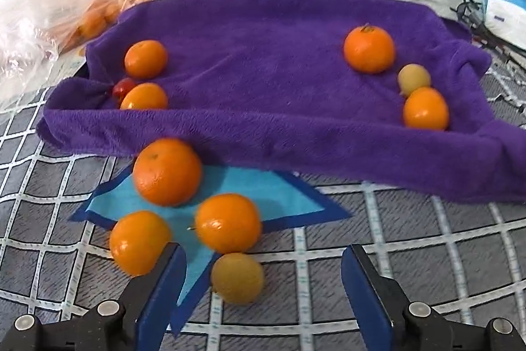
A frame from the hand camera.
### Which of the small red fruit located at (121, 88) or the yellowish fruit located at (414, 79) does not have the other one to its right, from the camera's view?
The yellowish fruit

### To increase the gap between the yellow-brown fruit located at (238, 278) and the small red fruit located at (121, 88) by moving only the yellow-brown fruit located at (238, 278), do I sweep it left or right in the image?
Right

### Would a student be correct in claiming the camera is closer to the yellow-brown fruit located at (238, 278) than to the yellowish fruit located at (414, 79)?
Yes

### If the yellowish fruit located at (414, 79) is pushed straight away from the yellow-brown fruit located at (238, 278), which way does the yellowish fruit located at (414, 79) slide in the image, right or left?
Right

